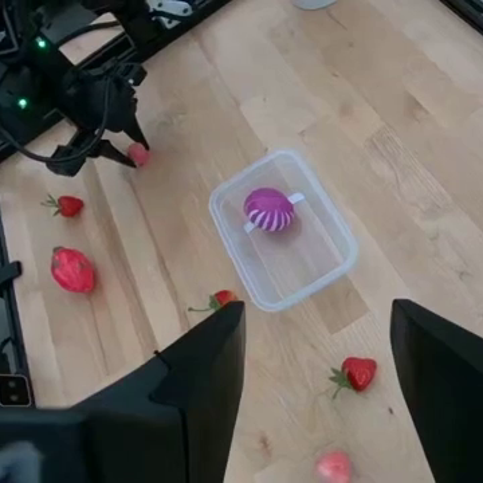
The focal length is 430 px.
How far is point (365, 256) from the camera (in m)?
0.48
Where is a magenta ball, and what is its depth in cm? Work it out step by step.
Position in the image: (269, 208)
Opposite edges: (248, 195), (289, 223)
Size in pixels = sqrt((289 - 248)^2 + (223 - 195)^2) = 50 px
Physical size ≈ 5.7 cm
Distance = focal length * physical size / size in pixels = 430 * 5.7 / 50 = 49.0 cm
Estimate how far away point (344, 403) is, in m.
0.43
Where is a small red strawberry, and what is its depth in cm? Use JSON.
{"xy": [69, 203], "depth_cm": 63.2}
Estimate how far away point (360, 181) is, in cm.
51.3
